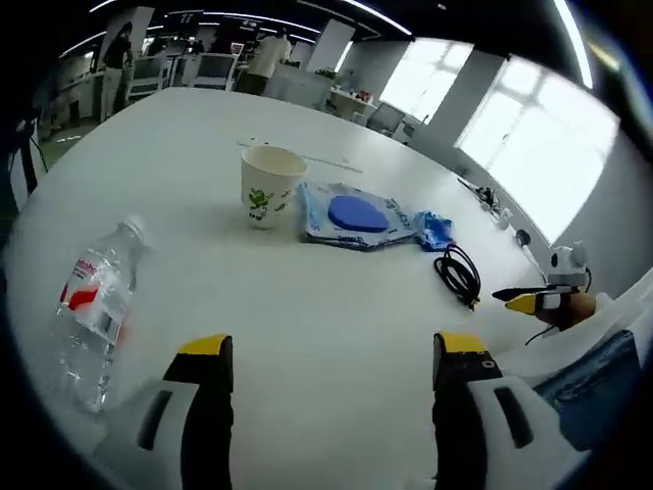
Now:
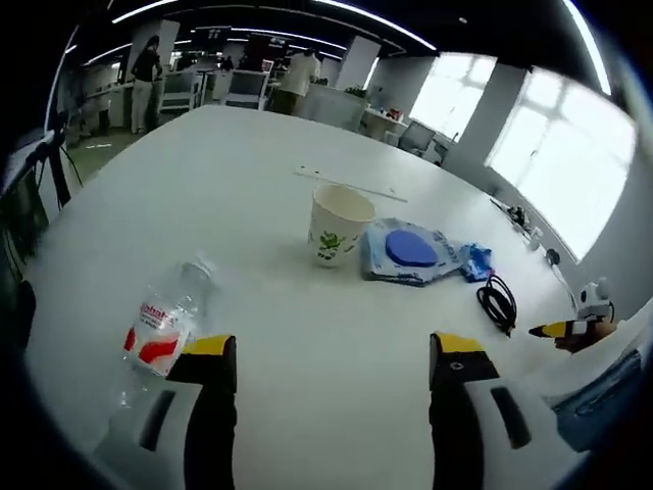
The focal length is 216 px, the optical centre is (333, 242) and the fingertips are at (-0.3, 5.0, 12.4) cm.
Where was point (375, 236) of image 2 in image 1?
[317, 199]
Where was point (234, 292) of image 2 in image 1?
[164, 253]
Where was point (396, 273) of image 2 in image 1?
[336, 235]
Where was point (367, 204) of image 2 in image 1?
[301, 163]
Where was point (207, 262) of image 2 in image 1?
[137, 222]
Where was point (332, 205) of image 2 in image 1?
[260, 163]
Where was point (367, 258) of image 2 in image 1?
[303, 219]
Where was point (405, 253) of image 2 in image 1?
[350, 217]
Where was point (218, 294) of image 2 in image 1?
[150, 255]
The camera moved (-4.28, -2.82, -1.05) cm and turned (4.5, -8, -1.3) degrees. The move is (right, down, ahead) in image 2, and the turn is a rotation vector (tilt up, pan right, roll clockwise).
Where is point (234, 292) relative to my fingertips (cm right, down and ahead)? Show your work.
Same point in image 1: (164, 253)
Lens distortion: too large to triangulate
Estimated depth ≈ 19.8 cm
Right of the camera ≈ -10.1 cm
Down from the camera ≈ 5.1 cm
Offset = (right, down, depth) − fingertips = (-10.1, 5.1, 19.8) − (-0.3, 5.0, 12.4) = (-9.8, 0.1, 7.4) cm
Would the fingertips close on that exact spot? no
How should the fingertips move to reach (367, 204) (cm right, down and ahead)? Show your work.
Same point in image 1: (301, 163)
Lens distortion: too large to triangulate
Estimated depth ≈ 25.1 cm
Right of the camera ≈ 4.1 cm
Down from the camera ≈ -4.5 cm
Offset = (right, down, depth) − fingertips = (4.1, -4.5, 25.1) − (-0.3, 5.0, 12.4) = (4.4, -9.5, 12.7) cm
Would the fingertips close on that exact spot? no
